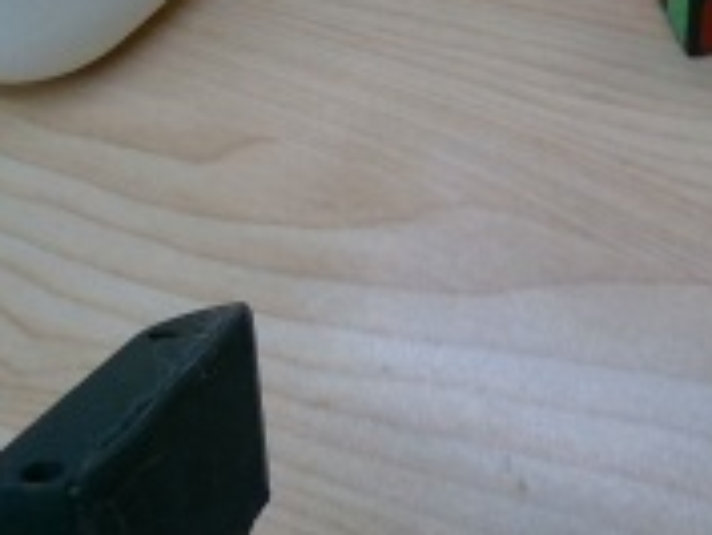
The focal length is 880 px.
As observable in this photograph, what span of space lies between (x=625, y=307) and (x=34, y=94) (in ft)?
0.545

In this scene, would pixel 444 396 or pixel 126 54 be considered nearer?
pixel 444 396

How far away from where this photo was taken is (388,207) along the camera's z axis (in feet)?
0.645

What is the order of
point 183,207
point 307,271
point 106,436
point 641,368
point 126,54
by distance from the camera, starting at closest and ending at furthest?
point 106,436 < point 641,368 < point 307,271 < point 183,207 < point 126,54

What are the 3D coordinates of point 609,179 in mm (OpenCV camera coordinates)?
(55, -20, 186)

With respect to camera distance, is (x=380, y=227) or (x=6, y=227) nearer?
(x=380, y=227)

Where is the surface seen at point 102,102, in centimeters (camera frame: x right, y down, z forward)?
(-6.2, -4.1, 24.1)

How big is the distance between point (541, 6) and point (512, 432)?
0.123 m

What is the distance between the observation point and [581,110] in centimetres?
20.1

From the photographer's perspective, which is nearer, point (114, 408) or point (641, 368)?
point (114, 408)

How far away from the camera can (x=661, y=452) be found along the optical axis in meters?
0.146

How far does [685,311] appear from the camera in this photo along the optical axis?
16.2 cm

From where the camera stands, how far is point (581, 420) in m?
0.154

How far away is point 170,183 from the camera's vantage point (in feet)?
0.712

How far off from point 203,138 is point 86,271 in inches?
1.68

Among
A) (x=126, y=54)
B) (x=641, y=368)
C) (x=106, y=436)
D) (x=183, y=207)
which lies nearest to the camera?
(x=106, y=436)

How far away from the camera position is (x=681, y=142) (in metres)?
0.188

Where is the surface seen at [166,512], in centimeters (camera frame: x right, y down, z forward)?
(-1.5, 2.1, 7.6)

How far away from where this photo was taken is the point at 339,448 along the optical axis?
16.3 cm

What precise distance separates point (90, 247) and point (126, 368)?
5.24 inches

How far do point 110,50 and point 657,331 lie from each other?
158 mm

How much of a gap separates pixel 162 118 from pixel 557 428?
0.430 ft

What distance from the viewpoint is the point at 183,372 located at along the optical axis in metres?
0.081
